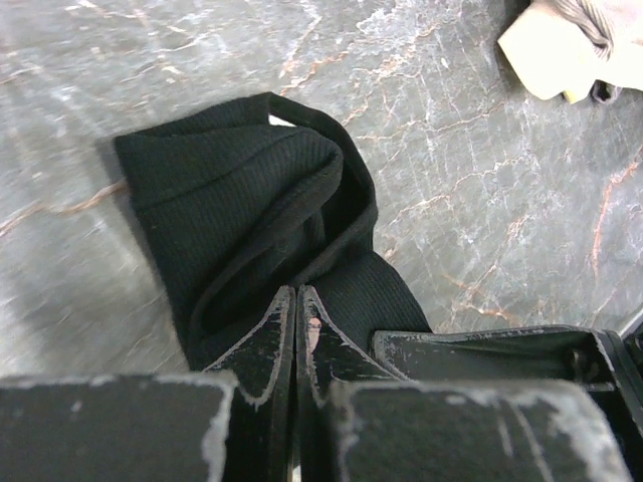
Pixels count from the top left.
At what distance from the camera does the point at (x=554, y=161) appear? 0.299m
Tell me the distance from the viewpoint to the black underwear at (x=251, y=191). 0.155m
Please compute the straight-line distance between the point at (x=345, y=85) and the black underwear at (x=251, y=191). 0.074m
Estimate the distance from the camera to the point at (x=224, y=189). 0.150m
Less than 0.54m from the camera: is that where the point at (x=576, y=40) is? yep
